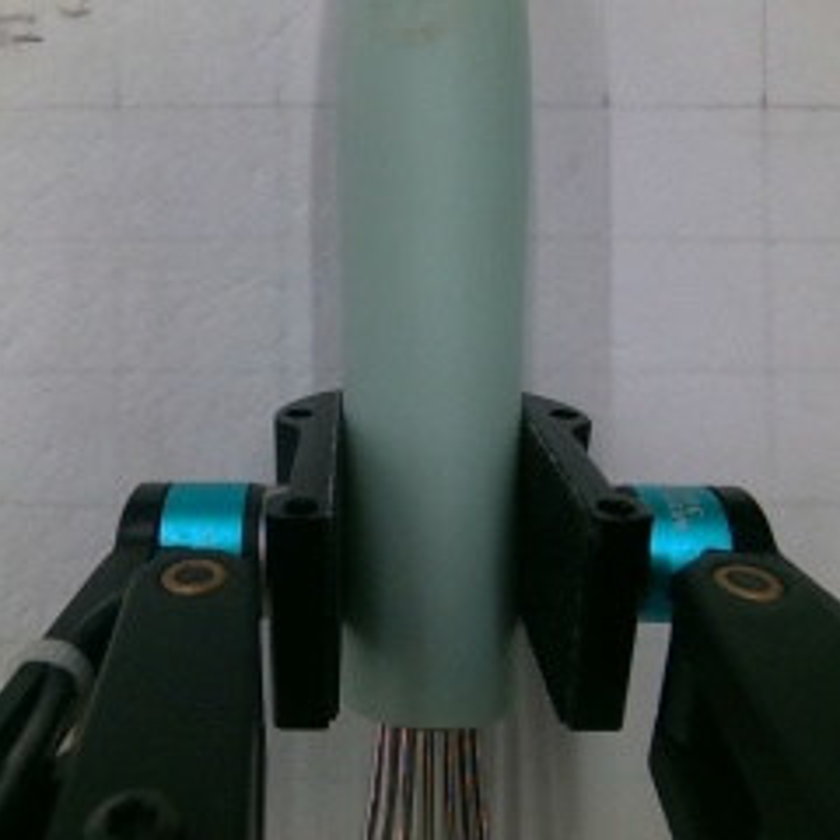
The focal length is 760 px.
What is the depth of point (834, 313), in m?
0.113
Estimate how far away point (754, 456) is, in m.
0.113
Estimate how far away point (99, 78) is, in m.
0.112
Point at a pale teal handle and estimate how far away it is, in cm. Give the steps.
Position in the image: (435, 54)
Edge pixels: (348, 364), (519, 364)
Apparent size = 519 - 348 = 171 px
Actual size ~ 2.0 cm
Depth = focal length * actual size / apparent size = 760 * 2.0 / 171 = 8.9 cm
